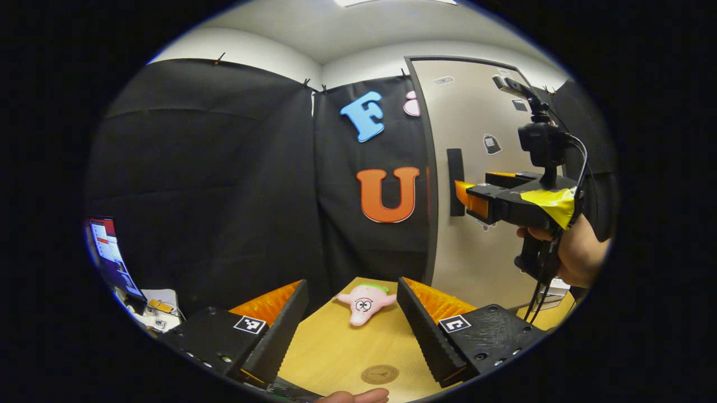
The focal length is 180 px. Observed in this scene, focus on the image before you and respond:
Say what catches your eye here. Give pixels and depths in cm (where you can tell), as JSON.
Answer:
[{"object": "handle", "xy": [455, 165], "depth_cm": 31.8}, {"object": "pink plush toy", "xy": [364, 300], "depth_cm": 56.5}, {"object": "wooden table", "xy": [330, 358]}, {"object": "round coaster", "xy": [380, 374]}]

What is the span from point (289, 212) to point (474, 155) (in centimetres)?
83.3

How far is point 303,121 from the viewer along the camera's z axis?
36.60 inches

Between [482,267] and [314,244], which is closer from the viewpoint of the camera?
[482,267]

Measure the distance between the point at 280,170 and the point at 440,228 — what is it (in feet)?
2.560

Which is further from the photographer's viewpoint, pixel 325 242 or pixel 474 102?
pixel 325 242

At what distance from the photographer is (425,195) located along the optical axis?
79.5 cm

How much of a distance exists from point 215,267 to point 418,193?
102.4 cm

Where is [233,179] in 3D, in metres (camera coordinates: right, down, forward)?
(-0.546, -0.116, 0.651)

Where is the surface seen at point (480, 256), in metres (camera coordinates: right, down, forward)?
(0.293, 0.145, 0.333)

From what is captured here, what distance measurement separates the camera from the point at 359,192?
3.135 ft

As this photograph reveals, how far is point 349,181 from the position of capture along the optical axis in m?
0.970

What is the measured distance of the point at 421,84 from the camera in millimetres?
348

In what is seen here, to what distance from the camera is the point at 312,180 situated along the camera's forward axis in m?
0.982

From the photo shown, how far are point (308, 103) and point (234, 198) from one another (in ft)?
2.611

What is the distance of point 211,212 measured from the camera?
0.575 metres

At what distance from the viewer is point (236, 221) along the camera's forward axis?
66.7 cm

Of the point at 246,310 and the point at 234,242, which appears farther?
the point at 234,242
